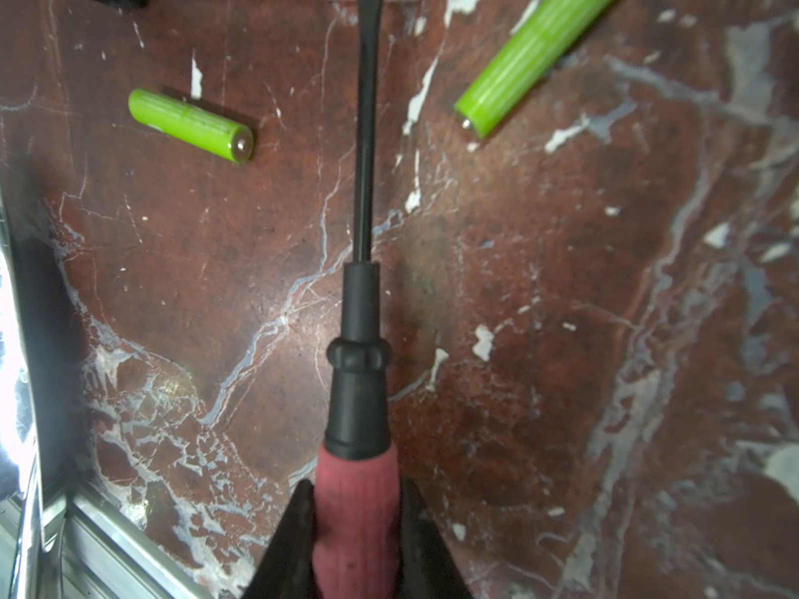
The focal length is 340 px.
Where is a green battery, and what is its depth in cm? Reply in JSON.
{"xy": [196, 126], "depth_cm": 10.1}
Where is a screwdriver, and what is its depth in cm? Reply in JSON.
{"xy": [355, 556], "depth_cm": 7.5}
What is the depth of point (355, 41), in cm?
9.1
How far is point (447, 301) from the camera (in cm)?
9.3
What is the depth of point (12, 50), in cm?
13.9
